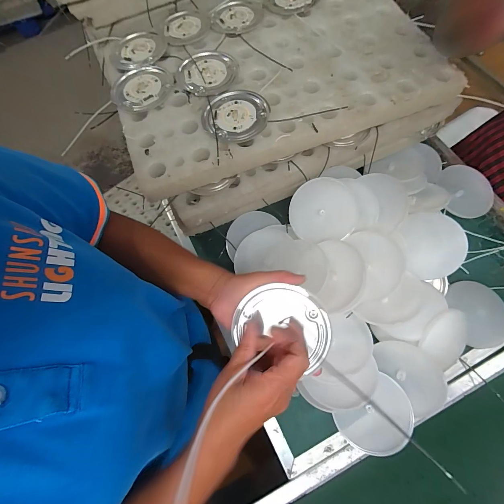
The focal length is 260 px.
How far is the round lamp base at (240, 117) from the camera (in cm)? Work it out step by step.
Endpoints: (201, 116), (269, 116)
Physical size ≈ 10.6 cm
Apparent size = 269 - 201 = 68 px
Depth = focal length * physical size / apparent size = 260 * 10.6 / 68 = 40.5 cm
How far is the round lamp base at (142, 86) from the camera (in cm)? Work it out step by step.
Endpoints: (111, 97), (174, 79)
Physical size ≈ 11.1 cm
Apparent size = sqrt((174 - 111)^2 + (97 - 79)^2) = 66 px
Depth = focal length * physical size / apparent size = 260 * 11.1 / 66 = 43.7 cm
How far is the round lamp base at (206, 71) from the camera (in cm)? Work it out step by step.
Endpoints: (176, 73), (237, 73)
Physical size ≈ 10.4 cm
Apparent size = 237 - 176 = 61 px
Depth = focal length * physical size / apparent size = 260 * 10.4 / 61 = 44.3 cm
